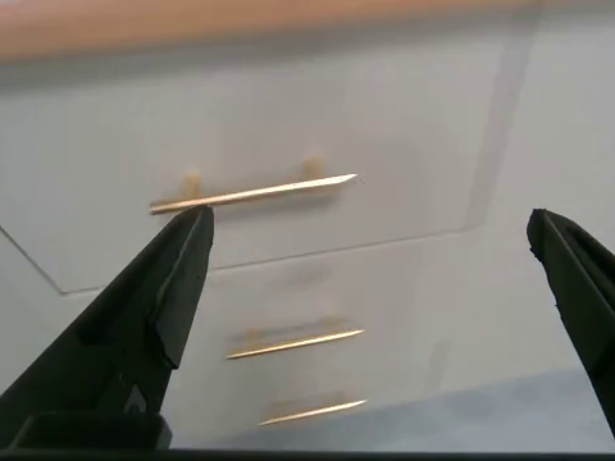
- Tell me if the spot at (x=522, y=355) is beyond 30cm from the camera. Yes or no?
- Yes
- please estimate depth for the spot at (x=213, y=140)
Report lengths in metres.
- 0.339m
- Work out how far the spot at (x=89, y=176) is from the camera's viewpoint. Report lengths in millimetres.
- 347mm
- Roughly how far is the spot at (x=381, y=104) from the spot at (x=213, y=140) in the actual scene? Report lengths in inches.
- 5.4in
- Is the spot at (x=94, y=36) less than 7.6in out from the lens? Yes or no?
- No
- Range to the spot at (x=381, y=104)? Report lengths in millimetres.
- 336mm
